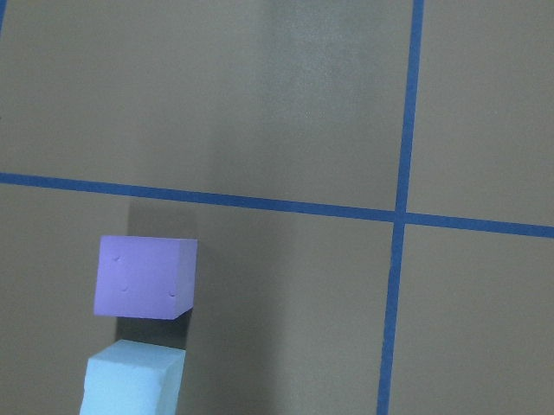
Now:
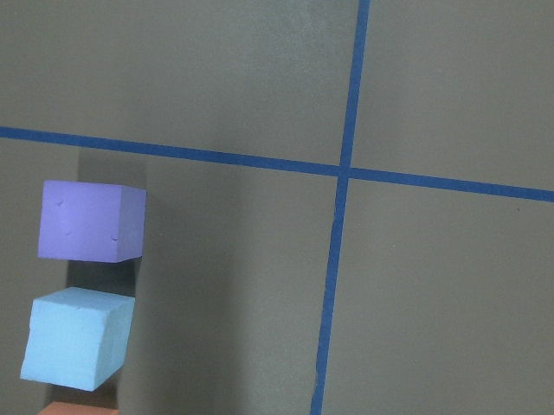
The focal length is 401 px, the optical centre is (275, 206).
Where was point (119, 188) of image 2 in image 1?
[177, 242]
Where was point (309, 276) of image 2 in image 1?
[366, 327]
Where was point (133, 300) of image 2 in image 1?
[184, 352]
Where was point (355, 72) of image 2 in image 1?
[408, 115]
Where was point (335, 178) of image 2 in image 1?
[391, 224]
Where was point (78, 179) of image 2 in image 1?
[131, 231]
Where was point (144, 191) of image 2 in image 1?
[195, 241]
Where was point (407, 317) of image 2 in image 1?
[472, 371]
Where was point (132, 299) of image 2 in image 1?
[183, 352]
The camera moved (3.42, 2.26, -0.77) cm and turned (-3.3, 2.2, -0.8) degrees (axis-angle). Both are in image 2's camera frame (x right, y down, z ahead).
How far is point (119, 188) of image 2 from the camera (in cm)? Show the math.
In image 1: (177, 242)
Lens distortion: small
With the camera's turn undone = (177, 242) rotated by (3.3, -2.2, 0.8) degrees = (161, 218)
Disparity in x = 161 − 119 = 42 px
Pixels from centre = 161 − 275 = -114 px
Depth = (focal length × move right − pixels from centre × move ahead) ÷ disparity = (401 × 3.42 − (-114) × (-0.77)) ÷ 42 = (1371.42 − 87.78) ÷ 42 = 1283.64 ÷ 42 = 30.6 cm
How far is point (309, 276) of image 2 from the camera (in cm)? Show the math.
In image 1: (366, 327)
Lens distortion: small
With the camera's turn undone = (366, 327) rotated by (3.3, -2.2, 0.8) degrees = (347, 302)
Disparity in x = 347 − 309 = 38 px
Pixels from centre = 347 − 275 = 72 px
Depth = (focal length × move right − pixels from centre × move ahead) ÷ disparity = (401 × 3.42 − 72 × (-0.77)) ÷ 38 = (1371.42 − (-55.44)) ÷ 38 = 1426.86 ÷ 38 = 37.5 cm
